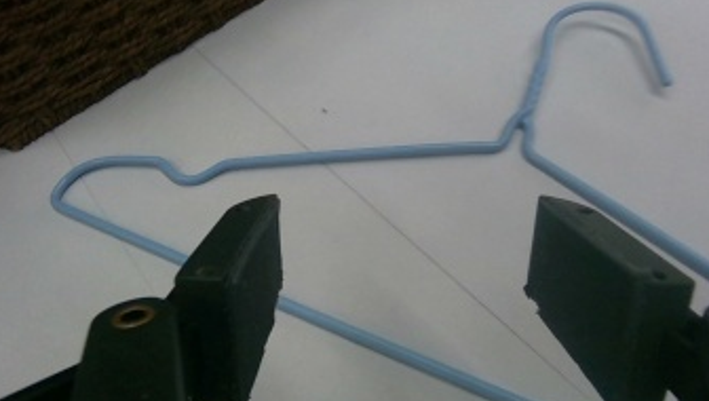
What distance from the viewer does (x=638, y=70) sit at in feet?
0.708

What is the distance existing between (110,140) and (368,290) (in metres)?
0.164

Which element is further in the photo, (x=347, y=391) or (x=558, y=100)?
(x=558, y=100)

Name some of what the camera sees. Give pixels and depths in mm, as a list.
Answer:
- bar [361, 334]: 167 mm

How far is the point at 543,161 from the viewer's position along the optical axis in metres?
0.195

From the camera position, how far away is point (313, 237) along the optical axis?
195 millimetres

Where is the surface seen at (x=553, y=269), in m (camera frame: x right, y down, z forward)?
(0.040, 0.014, 0.092)

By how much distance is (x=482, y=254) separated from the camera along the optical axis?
0.179m

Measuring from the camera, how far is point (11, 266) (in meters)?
0.210

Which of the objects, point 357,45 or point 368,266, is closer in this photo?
point 368,266

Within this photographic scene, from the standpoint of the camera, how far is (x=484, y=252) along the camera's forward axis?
0.588 ft

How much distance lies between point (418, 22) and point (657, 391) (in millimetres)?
229

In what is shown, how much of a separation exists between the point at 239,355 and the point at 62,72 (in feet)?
0.765

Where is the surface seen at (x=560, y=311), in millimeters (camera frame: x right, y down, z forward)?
(41, 22, 90)

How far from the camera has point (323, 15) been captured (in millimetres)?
274

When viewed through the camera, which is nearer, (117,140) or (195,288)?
(195,288)

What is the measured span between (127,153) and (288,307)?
0.127 meters

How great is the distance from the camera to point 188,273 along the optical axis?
72 millimetres
